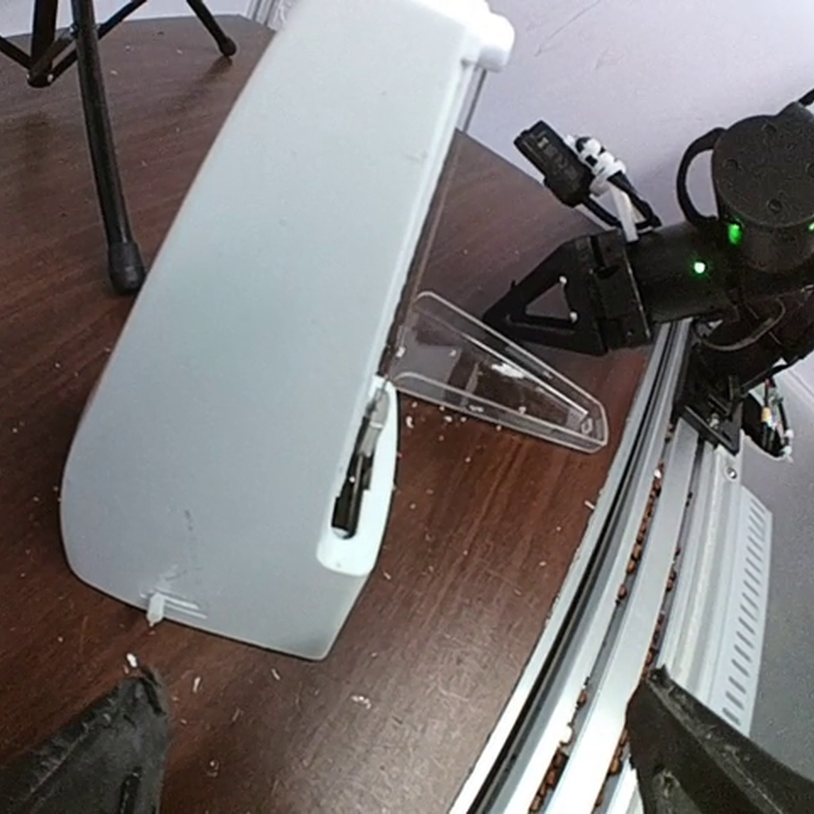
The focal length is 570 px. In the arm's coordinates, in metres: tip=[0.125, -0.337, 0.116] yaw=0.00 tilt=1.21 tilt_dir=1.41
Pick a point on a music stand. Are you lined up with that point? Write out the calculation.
Music stand: at (50, 55)
Where the gripper would land if it went straight down: (279, 774)
Error right in the picture ~ -0.232 m
Error up in the picture ~ 0.331 m
Picture right, in the arm's axes = (cos(yaw), sin(yaw)) = (cos(0.00), sin(0.00)) = (1.000, 0.000)
Picture up, in the arm's axes = (-sin(yaw), cos(yaw)) = (0.000, 1.000)
Move = error right * picture right + error up * picture up = -0.232 * (1.000, 0.000) + 0.331 * (0.000, 1.000) = (-0.232, 0.331) m
Goal = tip + move = (0.125, -0.337) + (-0.232, 0.331) = (-0.107, -0.006) m
Distance to move = sqrt((-0.232)**2 + 0.331**2) = 0.404 m
Lined up (within 0.02 m)? 0.404 >= 0.02, so no
